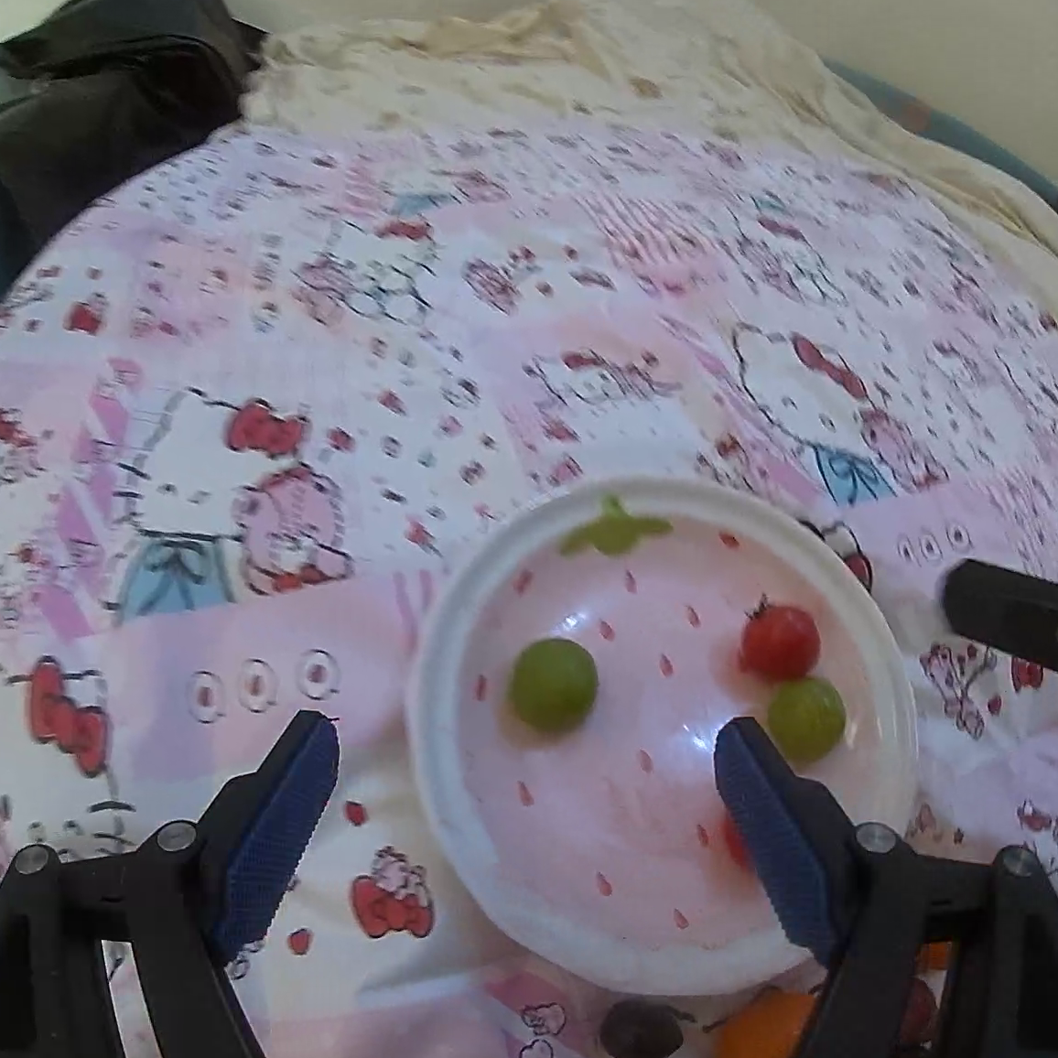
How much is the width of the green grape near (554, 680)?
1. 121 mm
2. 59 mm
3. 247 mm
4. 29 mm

4. 29 mm

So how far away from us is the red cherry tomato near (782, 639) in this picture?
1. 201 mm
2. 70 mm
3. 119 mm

1. 201 mm

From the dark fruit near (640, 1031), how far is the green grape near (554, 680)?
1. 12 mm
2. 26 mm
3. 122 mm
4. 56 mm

3. 122 mm

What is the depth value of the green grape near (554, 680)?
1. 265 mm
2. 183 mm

2. 183 mm

